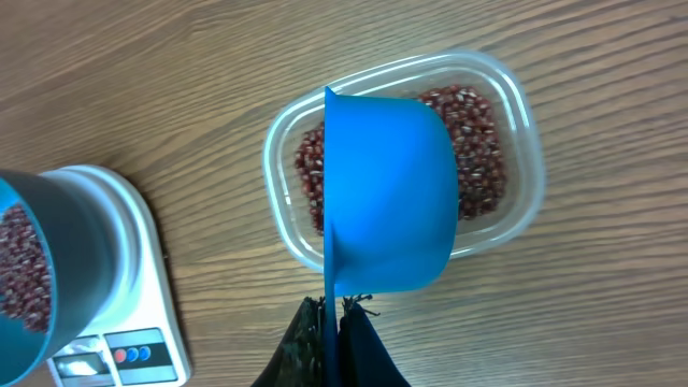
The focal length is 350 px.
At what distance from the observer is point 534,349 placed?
25.9cm

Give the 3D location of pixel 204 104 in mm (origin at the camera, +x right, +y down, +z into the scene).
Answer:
(-122, -78, 312)

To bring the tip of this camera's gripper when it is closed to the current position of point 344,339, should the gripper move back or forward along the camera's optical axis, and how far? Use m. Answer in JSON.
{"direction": "back", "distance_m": 0.023}

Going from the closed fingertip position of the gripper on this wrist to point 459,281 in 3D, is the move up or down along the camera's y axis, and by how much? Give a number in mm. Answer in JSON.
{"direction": "down", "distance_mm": 34}

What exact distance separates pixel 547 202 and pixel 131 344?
1.242 ft

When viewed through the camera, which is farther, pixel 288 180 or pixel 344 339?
pixel 288 180

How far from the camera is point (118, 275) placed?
295 mm

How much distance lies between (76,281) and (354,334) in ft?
0.875

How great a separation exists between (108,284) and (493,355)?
12.40 inches

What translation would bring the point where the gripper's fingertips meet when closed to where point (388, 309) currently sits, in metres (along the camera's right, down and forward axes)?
(0.039, 0.061, 0.189)

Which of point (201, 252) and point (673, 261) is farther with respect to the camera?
point (201, 252)

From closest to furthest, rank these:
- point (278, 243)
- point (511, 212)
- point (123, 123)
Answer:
point (511, 212)
point (278, 243)
point (123, 123)

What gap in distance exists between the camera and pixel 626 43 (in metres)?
0.233

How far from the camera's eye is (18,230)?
304 millimetres

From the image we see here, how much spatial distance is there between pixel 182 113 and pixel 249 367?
24.0 cm

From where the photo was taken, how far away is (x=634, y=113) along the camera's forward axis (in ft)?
0.769

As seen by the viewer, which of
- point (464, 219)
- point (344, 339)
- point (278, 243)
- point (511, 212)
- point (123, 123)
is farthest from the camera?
point (123, 123)

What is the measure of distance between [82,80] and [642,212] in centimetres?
49.1

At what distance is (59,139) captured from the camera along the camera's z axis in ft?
1.159

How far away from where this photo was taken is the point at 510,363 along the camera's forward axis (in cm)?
26.4

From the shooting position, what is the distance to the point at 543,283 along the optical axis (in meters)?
0.255

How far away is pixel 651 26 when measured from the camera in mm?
229

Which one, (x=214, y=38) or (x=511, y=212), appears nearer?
(x=511, y=212)

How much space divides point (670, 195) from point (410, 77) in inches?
7.70

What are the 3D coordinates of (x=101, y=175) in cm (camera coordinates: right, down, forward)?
(-21.6, -1.4, 31.3)

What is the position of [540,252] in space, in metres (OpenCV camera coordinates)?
(0.146, 0.044, 0.254)

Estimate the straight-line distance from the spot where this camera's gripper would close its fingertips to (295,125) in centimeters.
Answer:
15.3
